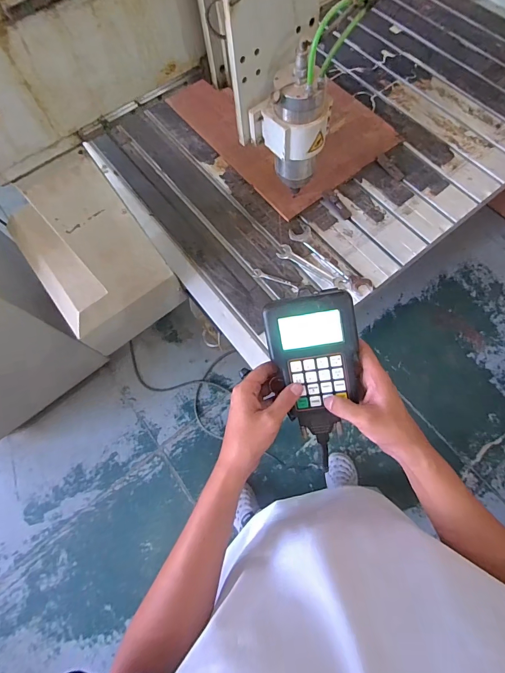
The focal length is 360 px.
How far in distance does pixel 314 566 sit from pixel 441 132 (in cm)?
115.0

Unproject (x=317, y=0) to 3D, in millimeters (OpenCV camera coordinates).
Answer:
(115, -597, 588)

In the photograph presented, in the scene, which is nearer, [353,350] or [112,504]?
[353,350]

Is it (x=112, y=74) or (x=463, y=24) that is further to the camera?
(x=463, y=24)

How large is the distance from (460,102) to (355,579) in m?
1.277

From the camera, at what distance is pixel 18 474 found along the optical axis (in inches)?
59.35

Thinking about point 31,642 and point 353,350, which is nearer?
point 353,350

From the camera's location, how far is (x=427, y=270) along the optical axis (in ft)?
5.361

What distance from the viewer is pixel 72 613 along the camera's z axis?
54.12 inches

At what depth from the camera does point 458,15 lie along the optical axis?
1.135m

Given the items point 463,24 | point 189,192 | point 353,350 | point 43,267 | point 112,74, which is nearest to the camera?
point 353,350

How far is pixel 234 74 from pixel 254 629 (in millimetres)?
769

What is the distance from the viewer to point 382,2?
3.811ft

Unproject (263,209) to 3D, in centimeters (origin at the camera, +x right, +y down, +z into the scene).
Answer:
(3.1, -34.5, 94.7)

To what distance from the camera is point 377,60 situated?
1.087m

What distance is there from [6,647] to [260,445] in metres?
1.606

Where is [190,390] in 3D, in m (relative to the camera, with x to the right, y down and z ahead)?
(-0.259, 0.224, 1.555)

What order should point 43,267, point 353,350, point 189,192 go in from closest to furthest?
point 353,350 < point 43,267 < point 189,192

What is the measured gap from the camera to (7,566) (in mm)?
1433

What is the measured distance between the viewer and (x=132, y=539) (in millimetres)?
1423

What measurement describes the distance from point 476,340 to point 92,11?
5.540ft

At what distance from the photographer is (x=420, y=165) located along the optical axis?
3.148 feet

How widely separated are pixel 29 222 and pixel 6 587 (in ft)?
4.427
